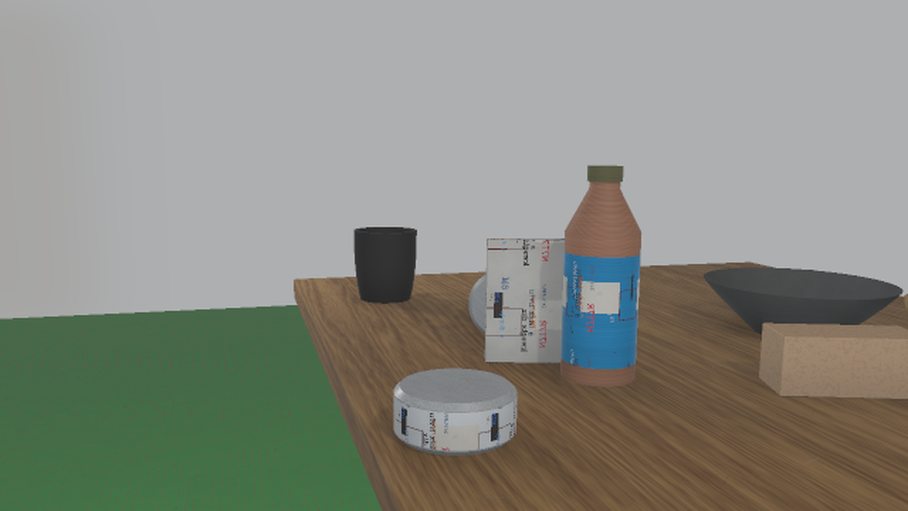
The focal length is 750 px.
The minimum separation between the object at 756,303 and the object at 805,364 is 7.8 cm.
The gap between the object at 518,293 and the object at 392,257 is 26.5 cm.
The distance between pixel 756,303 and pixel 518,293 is 26.1 cm.
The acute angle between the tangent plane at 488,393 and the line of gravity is 88 degrees.
